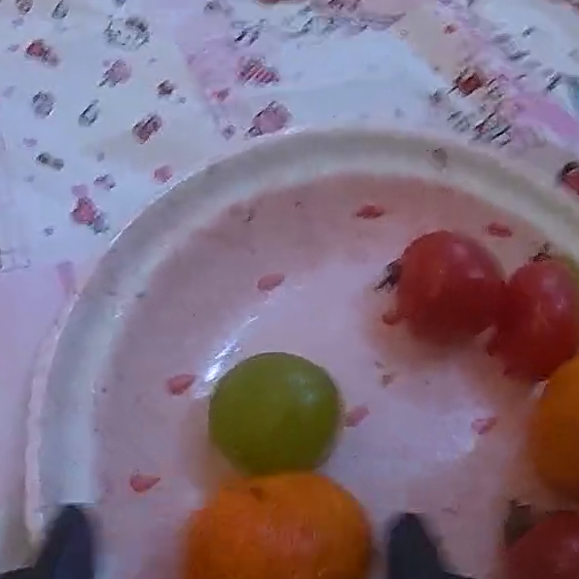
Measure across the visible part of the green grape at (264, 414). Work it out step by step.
Actual span ~ 3.3 cm
Edges: (207, 414), (343, 414)
Apparent span = 343 - 207 = 136 px
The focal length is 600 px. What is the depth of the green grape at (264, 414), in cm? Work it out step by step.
Depth = focal length * actual span / apparent span = 600 * 3.3 / 136 = 14.6 cm
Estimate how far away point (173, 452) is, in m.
0.155
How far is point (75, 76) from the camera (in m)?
0.192
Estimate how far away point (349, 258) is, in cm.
18.4
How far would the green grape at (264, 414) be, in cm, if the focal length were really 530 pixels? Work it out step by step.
Depth = focal length * actual span / apparent span = 530 * 3.3 / 136 = 12.9 cm
